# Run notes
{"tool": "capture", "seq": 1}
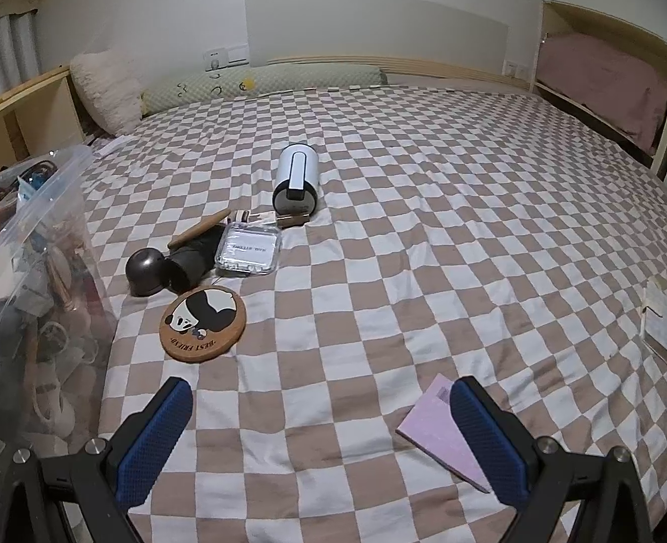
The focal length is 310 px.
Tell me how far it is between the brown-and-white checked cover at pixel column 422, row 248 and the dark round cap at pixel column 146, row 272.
That's roughly 13.0 inches.
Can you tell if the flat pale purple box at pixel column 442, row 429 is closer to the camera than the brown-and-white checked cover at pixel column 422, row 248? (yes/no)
yes
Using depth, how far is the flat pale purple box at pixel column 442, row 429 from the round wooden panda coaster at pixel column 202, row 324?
roughly 9.6 inches
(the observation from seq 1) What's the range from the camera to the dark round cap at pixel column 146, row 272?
About 12.3 inches from the camera.
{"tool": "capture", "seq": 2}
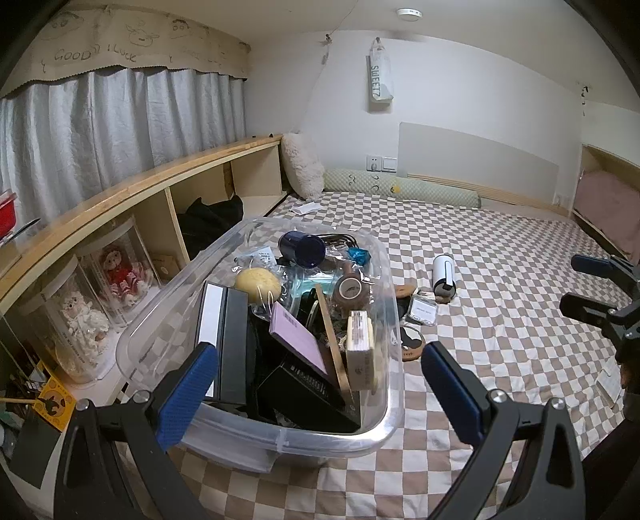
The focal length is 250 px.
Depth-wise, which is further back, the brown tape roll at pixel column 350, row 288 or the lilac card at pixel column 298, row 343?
The brown tape roll is further away.
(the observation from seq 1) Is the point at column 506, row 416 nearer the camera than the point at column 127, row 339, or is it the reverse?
Should be the point at column 506, row 416.
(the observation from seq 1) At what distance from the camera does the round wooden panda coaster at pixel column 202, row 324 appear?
11.3 inches, roughly.
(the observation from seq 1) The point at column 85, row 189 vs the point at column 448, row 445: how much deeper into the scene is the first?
Something like 11.5 inches.
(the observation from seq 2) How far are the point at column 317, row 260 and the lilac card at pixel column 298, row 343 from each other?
Somewhere around 6.7 inches.
